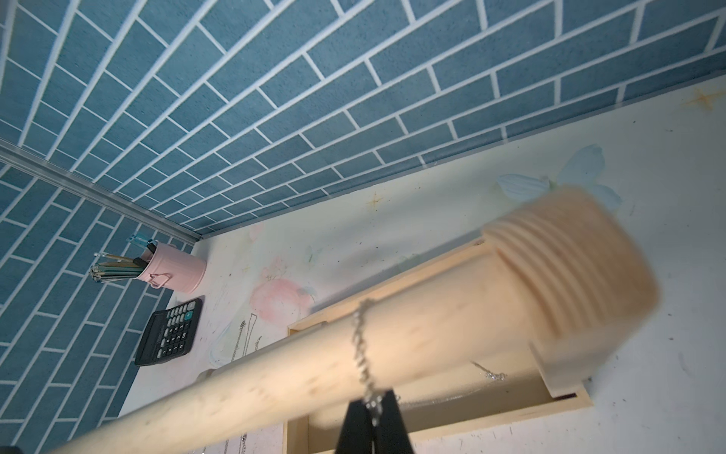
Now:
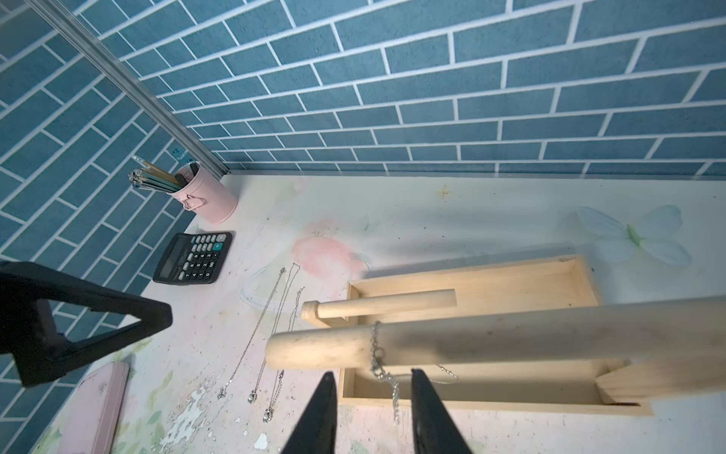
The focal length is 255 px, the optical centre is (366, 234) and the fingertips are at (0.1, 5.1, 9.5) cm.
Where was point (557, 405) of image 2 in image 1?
[501, 414]
